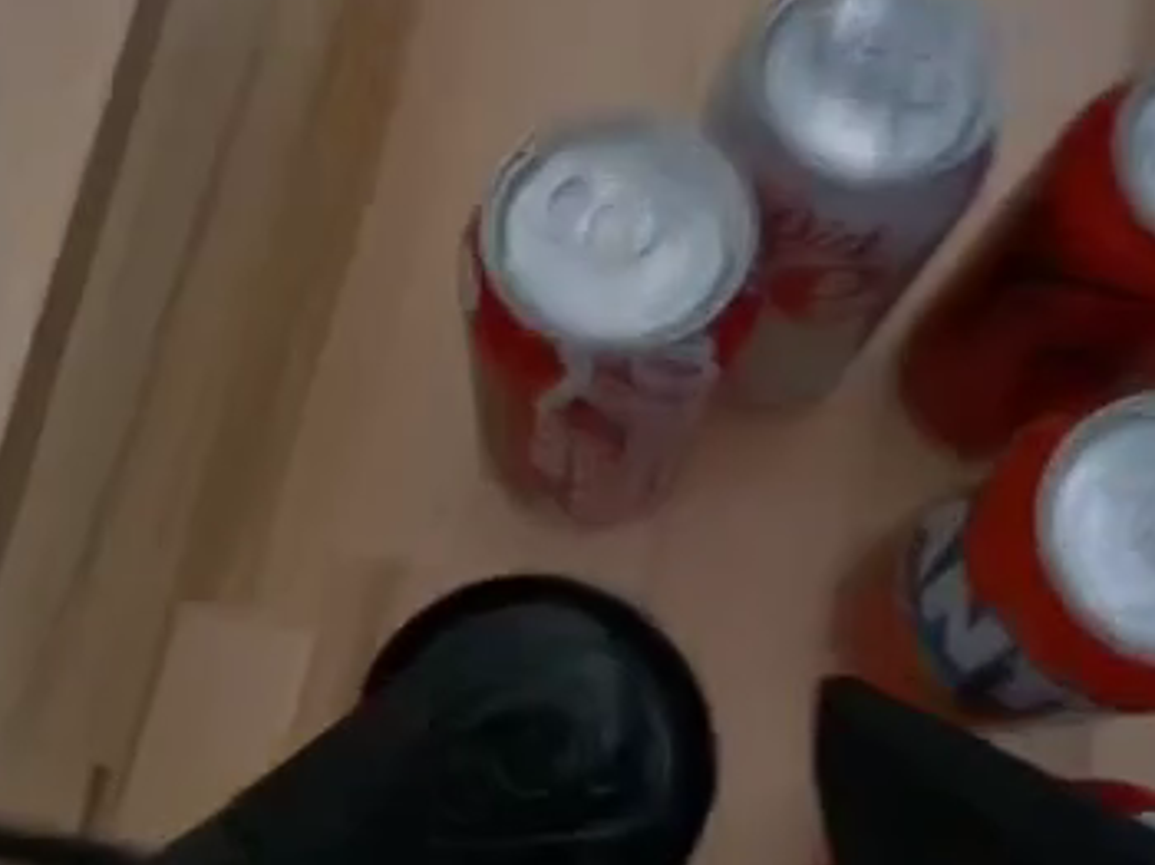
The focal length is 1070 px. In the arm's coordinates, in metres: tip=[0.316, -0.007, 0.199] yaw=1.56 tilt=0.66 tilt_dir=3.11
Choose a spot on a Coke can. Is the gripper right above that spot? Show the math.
Coke can: at (612, 226)
Going straight down, the gripper lands at: (604, 778)
Offset right in the picture ≈ 0.006 m
Offset up in the picture ≈ 0.117 m
Picture right, in the arm's axes = (cos(yaw), sin(yaw)) = (cos(1.56), sin(1.56)) = (0.011, 1.000)
Picture up, in the arm's axes = (-sin(yaw), cos(yaw)) = (-1.000, 0.011)
Move = offset right × picture right + offset up × picture up = 0.006 × (0.011, 1.000) + 0.117 × (-1.000, 0.011) = (-0.117, 0.007) m
Goal = tip + move = (0.316, -0.007) + (-0.117, 0.007) = (0.199, 0.000) m
Length of the move = √((-0.117)² + 0.007²) = 0.117 m
Lined up (within 0.02 m)? 0.117 ≥ 0.02, so no
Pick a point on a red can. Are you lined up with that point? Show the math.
Red can: at (1097, 586)
Going straight down, the gripper lands at: (604, 778)
Offset right in the picture ≈ 0.099 m
Offset up in the picture ≈ 0.040 m
Picture right, in the arm's axes = (cos(yaw), sin(yaw)) = (cos(1.56), sin(1.56)) = (0.011, 1.000)
Picture up, in the arm's axes = (-sin(yaw), cos(yaw)) = (-1.000, 0.011)
Move = offset right × picture right + offset up × picture up = 0.099 × (0.011, 1.000) + 0.040 × (-1.000, 0.011) = (-0.039, 0.099) m
Goal = tip + move = (0.316, -0.007) + (-0.039, 0.099) = (0.277, 0.092) m
Length of the move = √((-0.039)² + 0.099²) = 0.106 m
Lined up (within 0.02 m)? 0.106 ≥ 0.02, so no
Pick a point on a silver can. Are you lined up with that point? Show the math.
Silver can: at (853, 100)
Going straight down, the gripper lands at: (604, 778)
Offset right in the picture ≈ 0.058 m
Offset up in the picture ≈ 0.147 m
Picture right, in the arm's axes = (cos(yaw), sin(yaw)) = (cos(1.56), sin(1.56)) = (0.011, 1.000)
Picture up, in the arm's axes = (-sin(yaw), cos(yaw)) = (-1.000, 0.011)
Move = offset right × picture right + offset up × picture up = 0.058 × (0.011, 1.000) + 0.147 × (-1.000, 0.011) = (-0.146, 0.060) m
Goal = tip + move = (0.316, -0.007) + (-0.146, 0.060) = (0.170, 0.053) m
Length of the move = √((-0.146)² + 0.060²) = 0.158 m
Lined up (within 0.02 m)? 0.158 ≥ 0.02, so no
